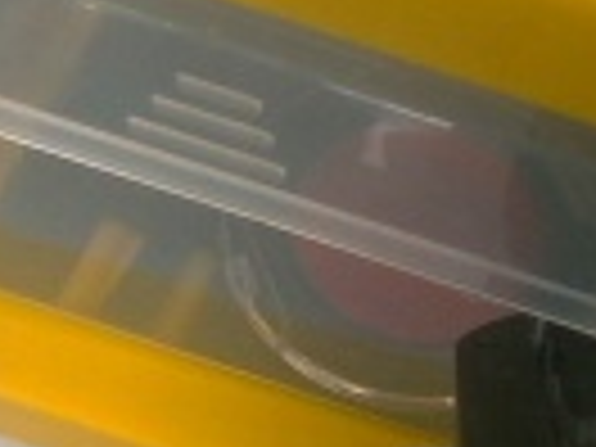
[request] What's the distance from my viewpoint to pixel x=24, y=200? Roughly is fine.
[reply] ~5 inches
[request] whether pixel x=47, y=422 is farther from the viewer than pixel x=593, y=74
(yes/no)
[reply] Yes
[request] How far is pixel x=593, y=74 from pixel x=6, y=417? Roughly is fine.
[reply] ~5 inches
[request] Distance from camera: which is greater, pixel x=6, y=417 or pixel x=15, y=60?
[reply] Pixel x=6, y=417
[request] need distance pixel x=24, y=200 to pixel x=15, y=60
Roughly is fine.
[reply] ~2 inches
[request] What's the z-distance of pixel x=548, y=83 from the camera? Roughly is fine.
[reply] ~3 inches
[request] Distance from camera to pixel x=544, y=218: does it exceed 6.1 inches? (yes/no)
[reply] No
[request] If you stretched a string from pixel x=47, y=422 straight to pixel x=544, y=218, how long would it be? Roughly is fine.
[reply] ~4 inches
